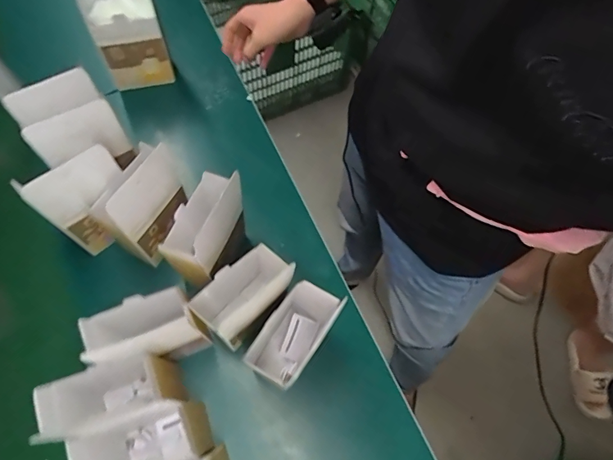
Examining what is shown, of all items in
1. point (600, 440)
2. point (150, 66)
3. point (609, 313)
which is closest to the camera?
point (150, 66)

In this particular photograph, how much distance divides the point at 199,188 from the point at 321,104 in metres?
1.278

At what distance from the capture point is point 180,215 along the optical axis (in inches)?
22.53

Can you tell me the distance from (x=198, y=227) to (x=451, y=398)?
1220mm

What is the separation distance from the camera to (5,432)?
0.614 m

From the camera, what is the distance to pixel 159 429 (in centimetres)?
60.5

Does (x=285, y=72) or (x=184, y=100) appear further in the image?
(x=285, y=72)

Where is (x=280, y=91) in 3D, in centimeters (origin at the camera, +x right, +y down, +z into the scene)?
(-10.6, -54.4, 162.7)

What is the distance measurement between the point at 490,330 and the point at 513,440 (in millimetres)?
341

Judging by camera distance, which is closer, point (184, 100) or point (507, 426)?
point (184, 100)

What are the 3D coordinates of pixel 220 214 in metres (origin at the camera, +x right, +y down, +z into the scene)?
(-0.112, -0.020, 0.536)

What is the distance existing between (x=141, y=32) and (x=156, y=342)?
1.847ft

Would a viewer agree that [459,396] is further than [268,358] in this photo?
Yes

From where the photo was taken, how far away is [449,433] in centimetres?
139.3

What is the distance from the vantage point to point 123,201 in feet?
1.728

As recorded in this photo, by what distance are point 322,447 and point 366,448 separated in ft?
0.229

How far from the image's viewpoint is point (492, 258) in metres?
0.580

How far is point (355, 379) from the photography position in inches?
27.31

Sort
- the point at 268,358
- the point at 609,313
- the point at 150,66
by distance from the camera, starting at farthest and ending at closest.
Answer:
the point at 609,313 → the point at 150,66 → the point at 268,358

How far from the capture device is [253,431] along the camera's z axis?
0.624 metres

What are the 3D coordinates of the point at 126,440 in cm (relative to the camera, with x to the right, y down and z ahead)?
(-26.5, 30.8, 59.6)

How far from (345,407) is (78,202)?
51.8 cm

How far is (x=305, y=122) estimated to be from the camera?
1.725 meters
